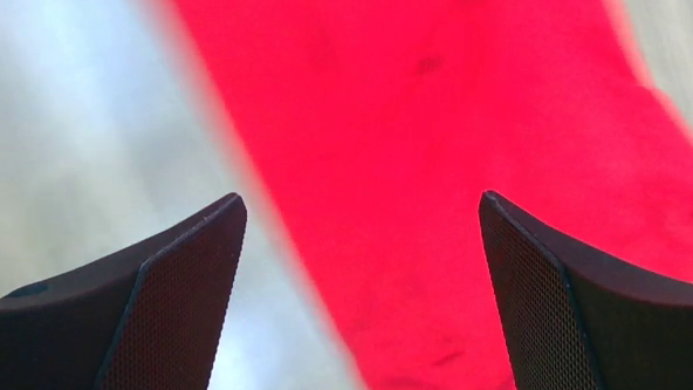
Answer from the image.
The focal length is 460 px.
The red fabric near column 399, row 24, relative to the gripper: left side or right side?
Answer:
Right.
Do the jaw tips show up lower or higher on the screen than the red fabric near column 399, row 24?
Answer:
Lower.
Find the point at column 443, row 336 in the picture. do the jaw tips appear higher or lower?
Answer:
Higher.
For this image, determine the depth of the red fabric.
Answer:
About 28.5 cm.
